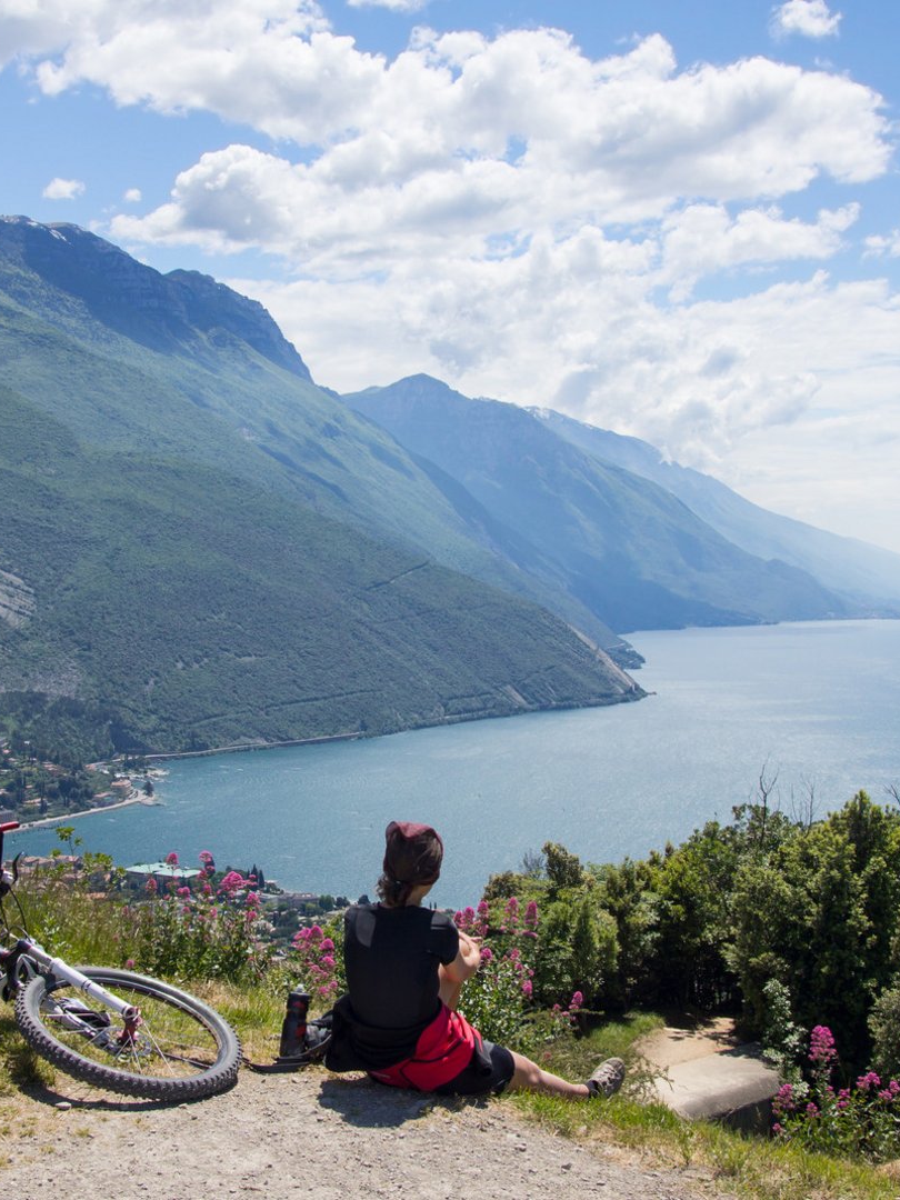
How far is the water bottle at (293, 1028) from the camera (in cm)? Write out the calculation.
Edges: (298, 988), (291, 1058)
Real size ~ 37.6 cm
Size in the image = sqrt((298 - 291)**2 + (1058 - 988)**2) = 70 px
Focal length ~ 1070 px
Depth = focal length * real size / size in the image = 1070 * 37.6 / 70 = 574.7 cm
